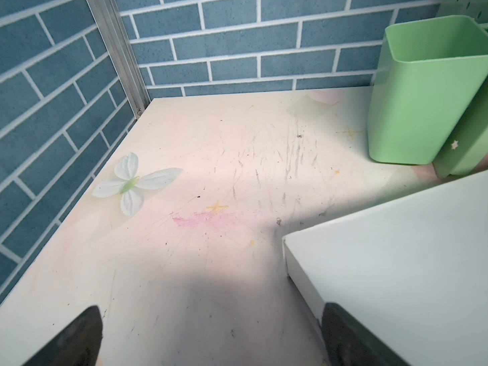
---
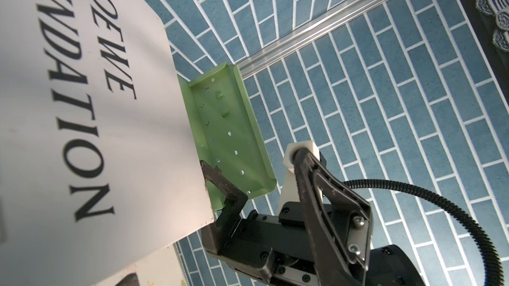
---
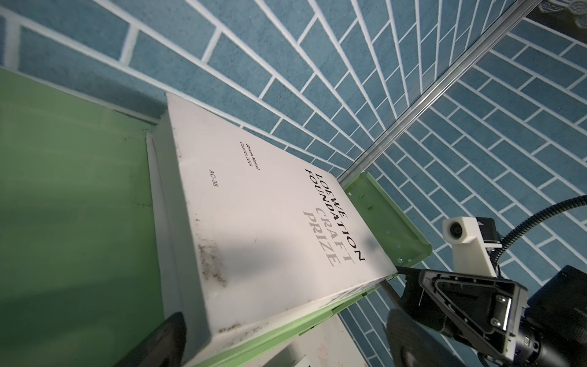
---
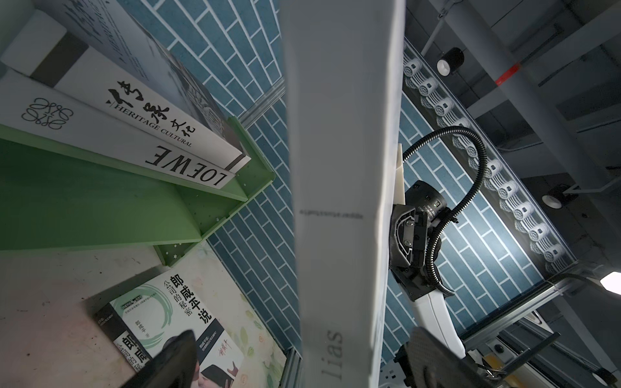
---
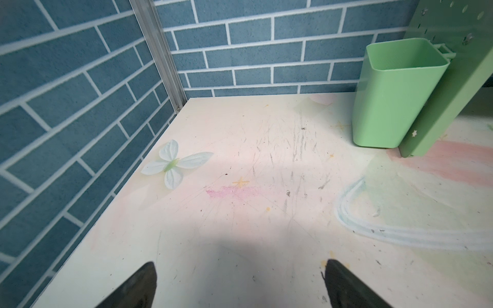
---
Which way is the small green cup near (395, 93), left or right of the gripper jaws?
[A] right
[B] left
[A] right
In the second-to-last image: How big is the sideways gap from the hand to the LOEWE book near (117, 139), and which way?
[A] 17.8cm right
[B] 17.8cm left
[B] 17.8cm left
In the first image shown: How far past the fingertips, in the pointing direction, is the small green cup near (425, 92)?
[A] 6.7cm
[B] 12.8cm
[B] 12.8cm
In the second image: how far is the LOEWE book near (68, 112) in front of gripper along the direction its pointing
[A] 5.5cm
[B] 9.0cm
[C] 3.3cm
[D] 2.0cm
[D] 2.0cm
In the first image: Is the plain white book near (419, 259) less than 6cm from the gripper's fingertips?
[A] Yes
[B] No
[B] No
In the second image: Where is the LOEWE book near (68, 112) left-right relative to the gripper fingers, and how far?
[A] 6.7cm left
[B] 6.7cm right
[A] 6.7cm left
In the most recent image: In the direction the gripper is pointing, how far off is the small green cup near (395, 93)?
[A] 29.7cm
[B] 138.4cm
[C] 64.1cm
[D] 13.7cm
[D] 13.7cm
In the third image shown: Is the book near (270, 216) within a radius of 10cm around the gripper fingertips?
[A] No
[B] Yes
[B] Yes
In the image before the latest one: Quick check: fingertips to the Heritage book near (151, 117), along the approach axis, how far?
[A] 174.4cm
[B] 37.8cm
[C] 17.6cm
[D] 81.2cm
[C] 17.6cm
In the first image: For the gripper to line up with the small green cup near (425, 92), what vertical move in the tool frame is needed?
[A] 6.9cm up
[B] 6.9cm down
[A] 6.9cm up
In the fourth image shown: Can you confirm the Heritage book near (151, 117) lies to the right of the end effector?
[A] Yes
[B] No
[B] No
